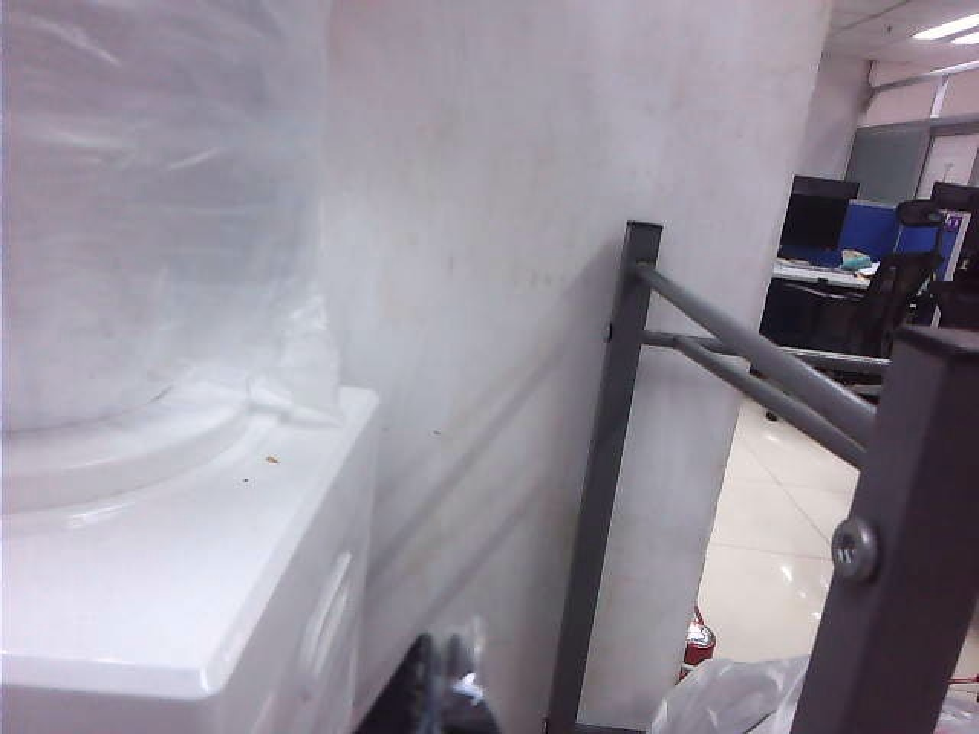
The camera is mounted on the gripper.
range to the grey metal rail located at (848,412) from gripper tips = 12 cm.
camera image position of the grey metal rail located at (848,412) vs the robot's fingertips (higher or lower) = Higher.
